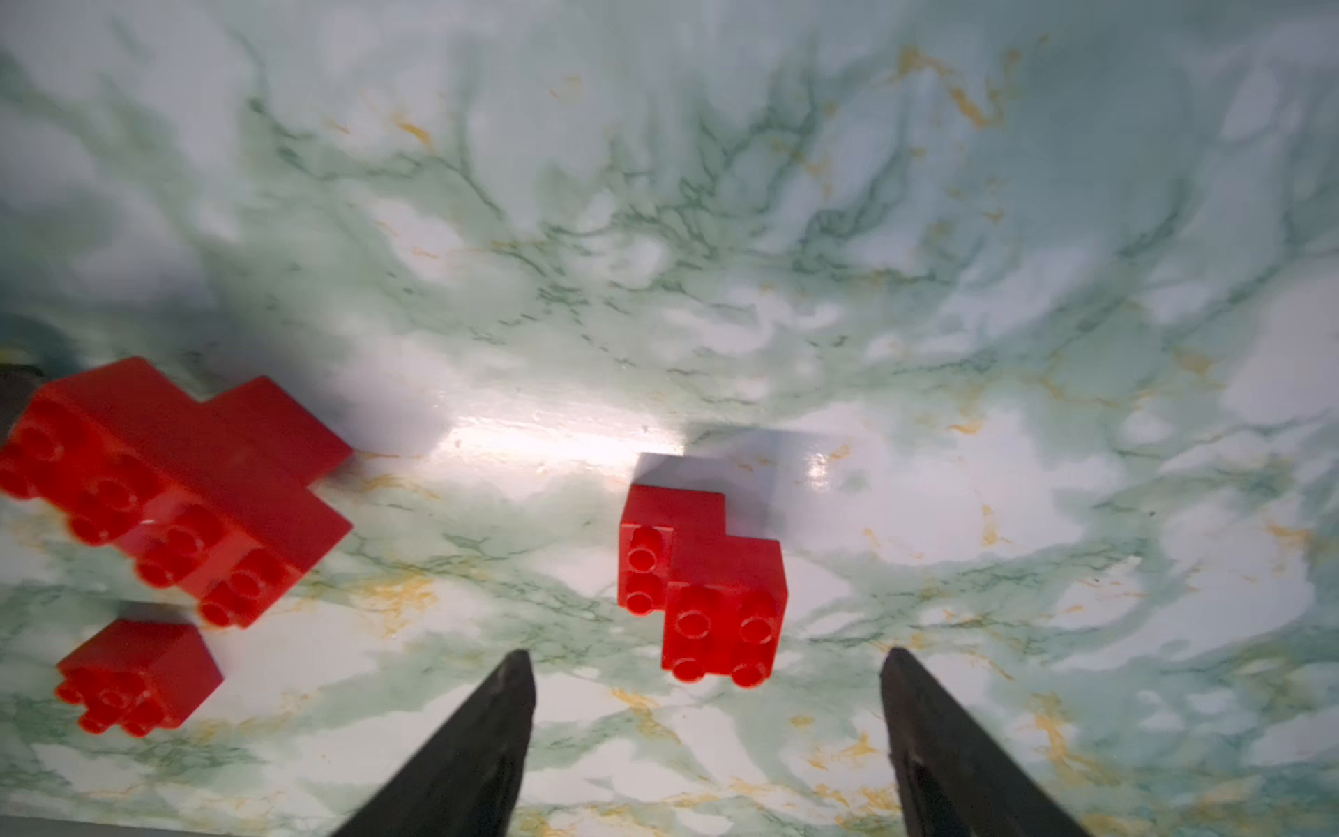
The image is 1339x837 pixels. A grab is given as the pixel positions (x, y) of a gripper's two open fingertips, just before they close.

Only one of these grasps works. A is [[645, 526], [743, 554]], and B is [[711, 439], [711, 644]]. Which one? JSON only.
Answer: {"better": "B", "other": "too_narrow"}

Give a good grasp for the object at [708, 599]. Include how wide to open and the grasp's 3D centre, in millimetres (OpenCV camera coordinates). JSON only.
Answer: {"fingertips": [[572, 508], [809, 576]], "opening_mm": 75, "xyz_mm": [1, 37, 142]}

